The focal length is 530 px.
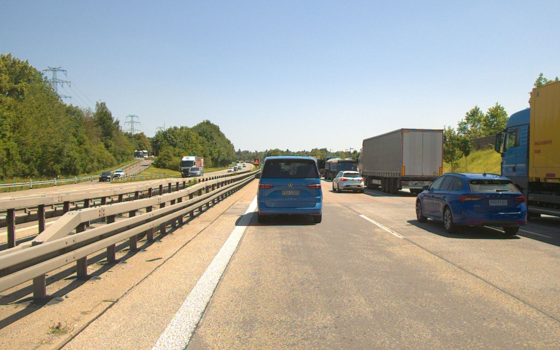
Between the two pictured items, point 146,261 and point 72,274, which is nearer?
point 72,274

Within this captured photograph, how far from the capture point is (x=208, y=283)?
713 cm

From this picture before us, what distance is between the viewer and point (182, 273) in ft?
25.7

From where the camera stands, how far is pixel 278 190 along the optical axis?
14405mm

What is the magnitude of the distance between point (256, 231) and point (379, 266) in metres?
5.51

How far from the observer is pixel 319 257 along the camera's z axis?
9.12 m

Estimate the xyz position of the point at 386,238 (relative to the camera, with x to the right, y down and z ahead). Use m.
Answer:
(2.39, 1.36, 11.75)

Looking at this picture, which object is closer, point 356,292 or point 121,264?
point 356,292

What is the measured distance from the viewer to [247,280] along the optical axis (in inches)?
286

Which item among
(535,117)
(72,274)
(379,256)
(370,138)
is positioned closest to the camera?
(72,274)

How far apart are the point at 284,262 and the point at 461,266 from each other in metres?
2.88

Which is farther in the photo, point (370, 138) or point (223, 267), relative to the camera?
point (370, 138)

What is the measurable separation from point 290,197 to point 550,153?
7.61 metres

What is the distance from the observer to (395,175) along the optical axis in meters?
33.3

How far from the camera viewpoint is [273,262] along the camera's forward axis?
880 cm

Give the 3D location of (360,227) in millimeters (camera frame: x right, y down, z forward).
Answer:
(2171, 1346, 14191)

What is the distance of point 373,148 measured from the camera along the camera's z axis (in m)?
40.4

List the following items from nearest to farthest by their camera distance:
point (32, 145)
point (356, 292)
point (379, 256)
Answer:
point (356, 292) < point (379, 256) < point (32, 145)

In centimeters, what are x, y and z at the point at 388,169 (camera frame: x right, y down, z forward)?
(660, -34, 3176)

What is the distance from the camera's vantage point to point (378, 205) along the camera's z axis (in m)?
22.4

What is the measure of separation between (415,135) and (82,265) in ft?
87.6

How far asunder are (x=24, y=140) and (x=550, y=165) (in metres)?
69.6

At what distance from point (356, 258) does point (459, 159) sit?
2377 inches
